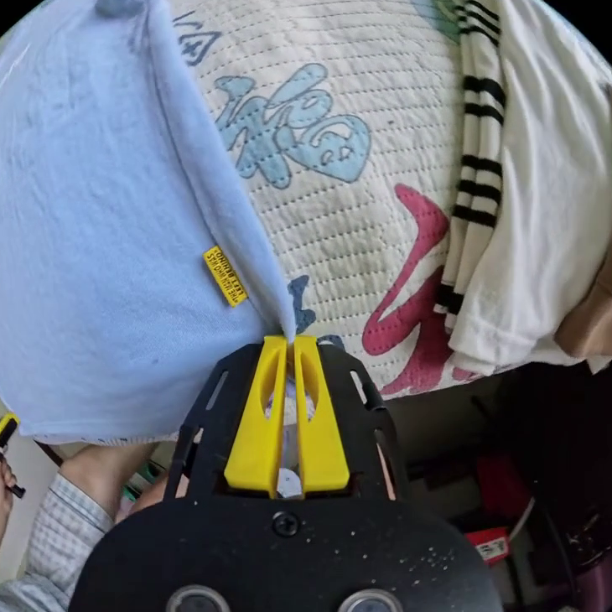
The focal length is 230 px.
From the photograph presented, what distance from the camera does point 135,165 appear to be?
11.4cm

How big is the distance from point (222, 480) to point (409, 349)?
16.0 cm

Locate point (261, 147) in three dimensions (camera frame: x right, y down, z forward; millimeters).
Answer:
(-24, -93, 120)

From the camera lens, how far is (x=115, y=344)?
0.151 meters

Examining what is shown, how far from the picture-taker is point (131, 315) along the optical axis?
14.7cm

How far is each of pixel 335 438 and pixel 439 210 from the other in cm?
15.3

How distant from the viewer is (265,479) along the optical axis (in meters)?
0.052

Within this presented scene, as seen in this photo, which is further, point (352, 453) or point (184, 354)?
point (184, 354)

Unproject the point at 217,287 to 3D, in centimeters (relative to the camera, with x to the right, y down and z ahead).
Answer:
(-5.8, -1.3, 14.8)

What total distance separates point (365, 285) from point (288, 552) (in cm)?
14.6

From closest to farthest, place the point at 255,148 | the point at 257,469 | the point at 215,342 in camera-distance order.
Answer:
the point at 257,469 → the point at 255,148 → the point at 215,342

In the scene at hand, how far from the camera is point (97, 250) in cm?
12.8

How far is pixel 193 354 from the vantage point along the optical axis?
6.35 inches

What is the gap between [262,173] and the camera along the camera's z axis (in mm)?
126

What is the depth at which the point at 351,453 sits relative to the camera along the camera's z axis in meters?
0.061

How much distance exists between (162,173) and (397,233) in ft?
0.496

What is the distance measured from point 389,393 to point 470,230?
0.146m

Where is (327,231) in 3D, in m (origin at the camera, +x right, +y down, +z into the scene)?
(0.013, -0.046, 0.142)

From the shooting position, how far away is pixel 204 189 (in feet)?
0.397

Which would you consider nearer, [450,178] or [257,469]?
[257,469]

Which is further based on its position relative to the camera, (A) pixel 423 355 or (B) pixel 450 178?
(A) pixel 423 355

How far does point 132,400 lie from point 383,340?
224 millimetres

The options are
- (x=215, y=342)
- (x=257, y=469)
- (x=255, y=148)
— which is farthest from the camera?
(x=215, y=342)
